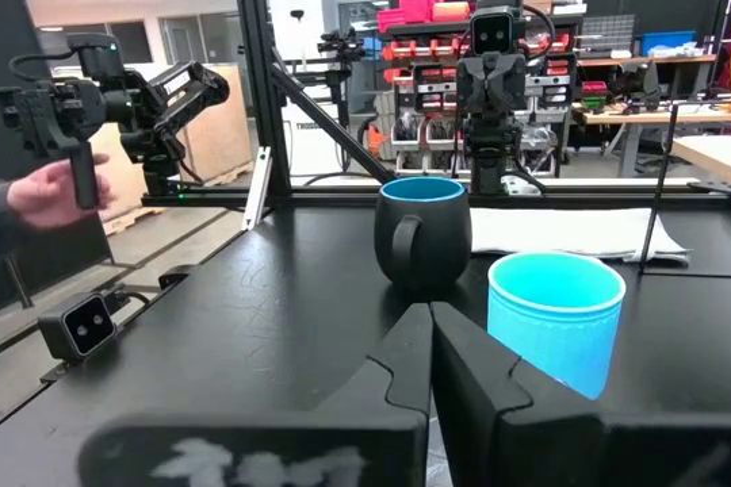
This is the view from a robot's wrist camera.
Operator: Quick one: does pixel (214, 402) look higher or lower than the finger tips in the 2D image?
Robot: Pixel (214, 402) is lower in the 2D image.
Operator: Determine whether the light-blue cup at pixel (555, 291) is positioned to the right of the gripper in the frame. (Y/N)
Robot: Y
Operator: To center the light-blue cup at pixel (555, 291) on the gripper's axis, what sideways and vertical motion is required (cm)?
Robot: The gripper should go 11.9 centimetres right and 9.3 centimetres down.
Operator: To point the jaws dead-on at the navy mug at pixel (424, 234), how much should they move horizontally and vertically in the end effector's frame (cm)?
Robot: The sideways and vertical offset from the gripper's axis to the navy mug at pixel (424, 234) is 2.7 centimetres right and 8.3 centimetres down.
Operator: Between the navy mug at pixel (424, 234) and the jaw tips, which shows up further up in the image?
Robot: The navy mug at pixel (424, 234) is further up in the image.
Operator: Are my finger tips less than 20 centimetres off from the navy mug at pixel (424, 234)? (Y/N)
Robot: N
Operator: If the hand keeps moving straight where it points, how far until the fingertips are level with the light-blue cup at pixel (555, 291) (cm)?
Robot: About 20.2 centimetres along the axis.
